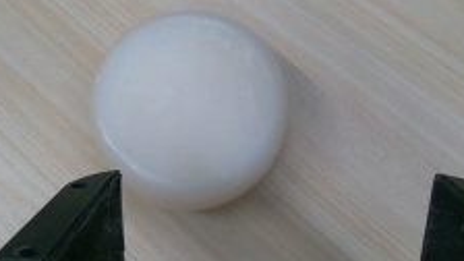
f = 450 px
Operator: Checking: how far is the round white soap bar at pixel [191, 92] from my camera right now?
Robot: 14.1 cm, roughly.
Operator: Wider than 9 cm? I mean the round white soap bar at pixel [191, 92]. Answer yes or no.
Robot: No.
